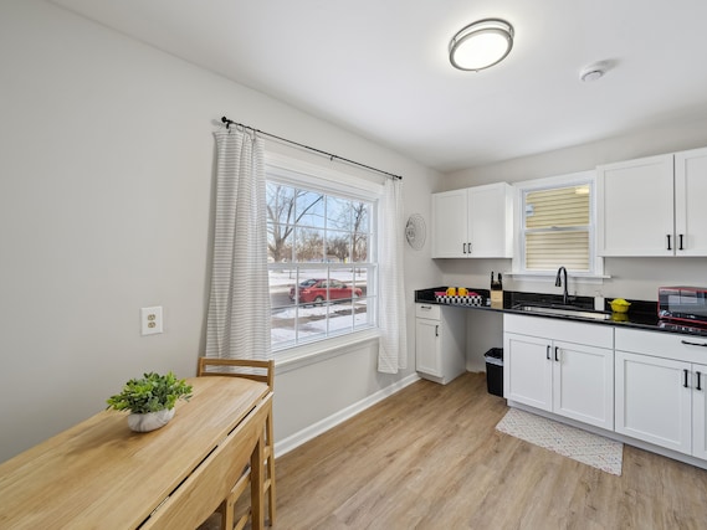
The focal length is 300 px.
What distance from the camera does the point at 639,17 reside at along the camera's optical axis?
140 cm

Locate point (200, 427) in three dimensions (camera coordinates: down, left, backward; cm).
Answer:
(64, 59, -120)

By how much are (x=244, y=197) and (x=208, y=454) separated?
4.68ft

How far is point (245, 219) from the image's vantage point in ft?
6.42

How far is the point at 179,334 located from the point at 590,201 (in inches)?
150

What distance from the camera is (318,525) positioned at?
1641 mm

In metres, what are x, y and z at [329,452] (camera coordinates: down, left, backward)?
(1.42, 0.17, -2.26)

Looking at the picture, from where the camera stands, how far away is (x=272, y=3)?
1.42 meters

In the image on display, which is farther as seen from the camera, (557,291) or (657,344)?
(557,291)

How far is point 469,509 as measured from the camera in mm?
1715

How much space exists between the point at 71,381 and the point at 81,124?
1255mm

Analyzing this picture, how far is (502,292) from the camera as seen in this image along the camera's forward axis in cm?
318

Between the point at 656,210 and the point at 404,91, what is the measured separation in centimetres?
232

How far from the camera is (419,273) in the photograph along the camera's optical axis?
11.8ft

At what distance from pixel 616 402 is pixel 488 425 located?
986 mm

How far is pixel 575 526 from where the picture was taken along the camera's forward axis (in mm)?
1570

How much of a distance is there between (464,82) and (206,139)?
5.67 ft

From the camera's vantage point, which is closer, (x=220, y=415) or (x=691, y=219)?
(x=220, y=415)

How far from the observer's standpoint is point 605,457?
211 centimetres

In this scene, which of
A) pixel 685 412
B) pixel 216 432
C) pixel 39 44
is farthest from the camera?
pixel 685 412

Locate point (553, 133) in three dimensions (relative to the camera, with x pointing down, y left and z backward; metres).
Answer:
(-1.23, -1.89, -2.70)

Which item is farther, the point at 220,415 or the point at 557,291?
the point at 557,291

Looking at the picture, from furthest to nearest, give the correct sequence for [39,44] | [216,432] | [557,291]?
[557,291], [39,44], [216,432]
